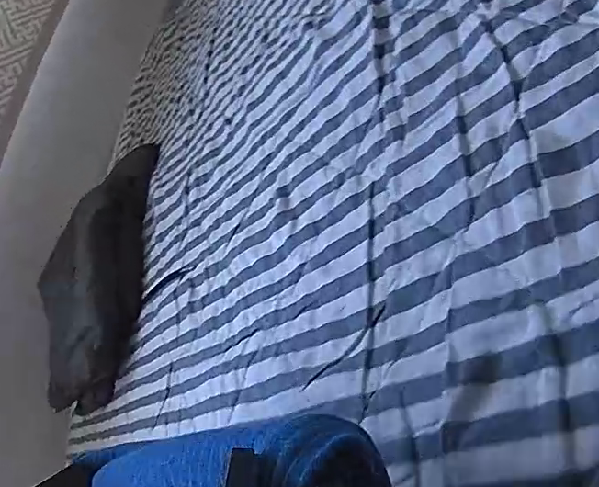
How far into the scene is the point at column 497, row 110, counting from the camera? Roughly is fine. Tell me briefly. The camera sees the point at column 497, row 110 at a depth of 8 in.
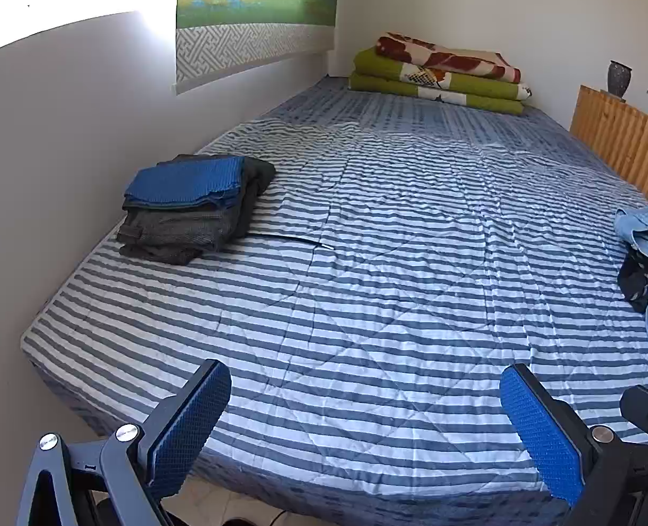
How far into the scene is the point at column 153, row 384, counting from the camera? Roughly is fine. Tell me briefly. The camera sees the point at column 153, row 384 at a depth of 13 in.
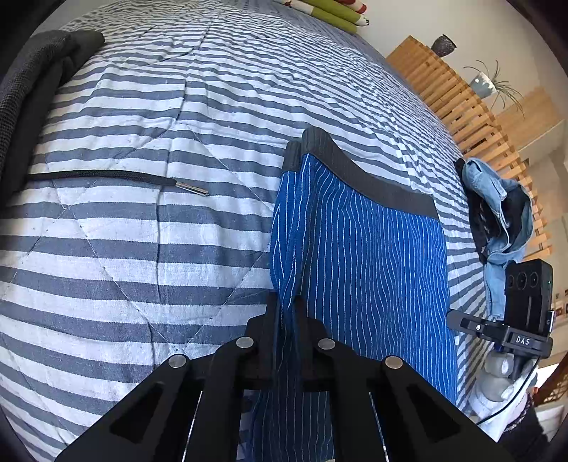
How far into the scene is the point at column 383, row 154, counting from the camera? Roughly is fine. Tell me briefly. The camera sees the point at column 383, row 154 at a depth of 9 in.
